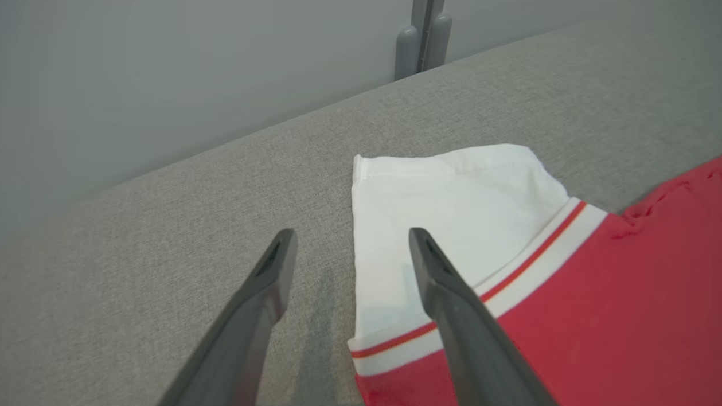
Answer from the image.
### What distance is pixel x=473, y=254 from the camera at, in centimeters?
The depth is 15.8 cm.

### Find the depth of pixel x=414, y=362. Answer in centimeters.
That's 13.1 cm.

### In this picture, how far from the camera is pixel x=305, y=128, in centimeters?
23.9 cm.

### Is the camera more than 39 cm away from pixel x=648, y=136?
No

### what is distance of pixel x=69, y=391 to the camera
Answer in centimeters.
Looks like 14.5 cm.

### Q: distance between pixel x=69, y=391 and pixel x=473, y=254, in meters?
Roughly 0.244 m in a straight line.

